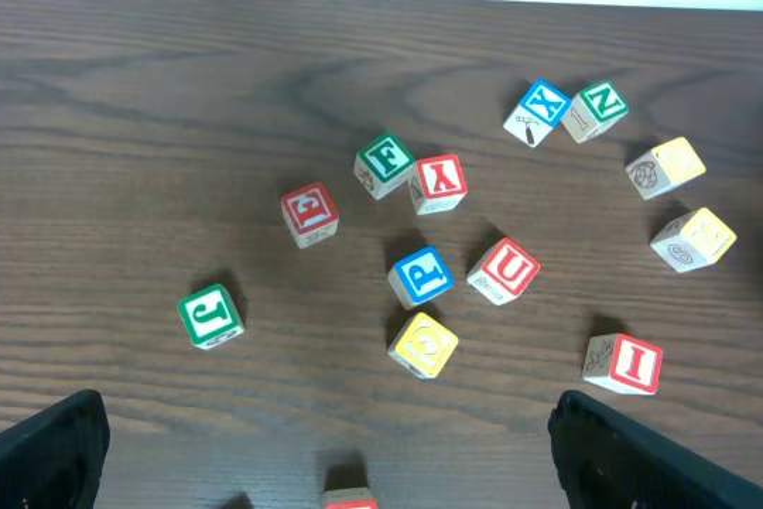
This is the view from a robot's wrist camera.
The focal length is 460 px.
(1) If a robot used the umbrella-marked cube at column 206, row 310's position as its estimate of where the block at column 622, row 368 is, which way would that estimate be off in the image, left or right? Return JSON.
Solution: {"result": "left"}
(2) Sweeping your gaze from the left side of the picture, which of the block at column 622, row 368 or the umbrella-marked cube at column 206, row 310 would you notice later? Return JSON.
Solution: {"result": "the block"}
